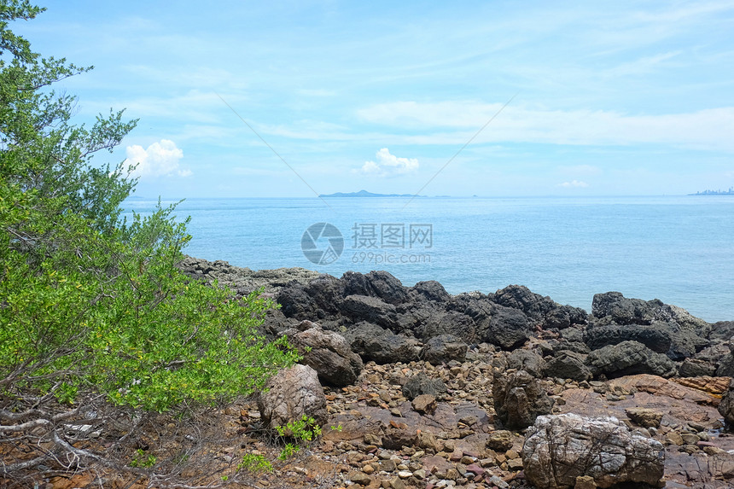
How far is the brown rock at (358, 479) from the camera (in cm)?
697.7
